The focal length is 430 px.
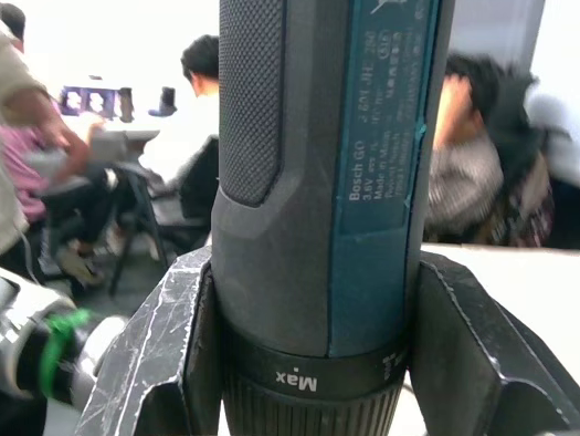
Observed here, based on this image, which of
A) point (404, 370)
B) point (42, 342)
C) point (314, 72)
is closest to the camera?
point (314, 72)

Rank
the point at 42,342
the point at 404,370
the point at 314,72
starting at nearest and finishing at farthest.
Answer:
the point at 314,72 < the point at 404,370 < the point at 42,342

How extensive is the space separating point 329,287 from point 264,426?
0.112ft

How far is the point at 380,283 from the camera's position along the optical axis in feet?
0.23

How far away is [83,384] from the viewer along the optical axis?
22.9 centimetres

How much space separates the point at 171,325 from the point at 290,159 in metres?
0.03

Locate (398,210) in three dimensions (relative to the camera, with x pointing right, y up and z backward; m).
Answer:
(0.016, 0.001, -0.066)

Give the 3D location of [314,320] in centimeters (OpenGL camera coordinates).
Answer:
(0.4, -1.6, -6.9)

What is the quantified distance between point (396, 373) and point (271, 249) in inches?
1.42

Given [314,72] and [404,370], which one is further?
[404,370]

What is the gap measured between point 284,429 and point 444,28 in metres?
0.07

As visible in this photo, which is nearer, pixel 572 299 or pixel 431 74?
pixel 431 74

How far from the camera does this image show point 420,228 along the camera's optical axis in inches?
2.87

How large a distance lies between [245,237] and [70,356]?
0.22 meters

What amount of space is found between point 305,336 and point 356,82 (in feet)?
0.13

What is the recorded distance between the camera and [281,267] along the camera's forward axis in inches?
2.63

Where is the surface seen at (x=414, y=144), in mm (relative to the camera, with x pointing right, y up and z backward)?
(18, 11, -64)

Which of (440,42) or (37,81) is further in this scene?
(37,81)

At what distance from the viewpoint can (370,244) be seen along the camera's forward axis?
66mm

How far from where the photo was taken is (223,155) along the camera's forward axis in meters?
0.07

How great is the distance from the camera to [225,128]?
0.07 meters

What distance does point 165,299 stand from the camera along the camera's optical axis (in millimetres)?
71

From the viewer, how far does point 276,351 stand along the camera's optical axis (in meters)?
0.07
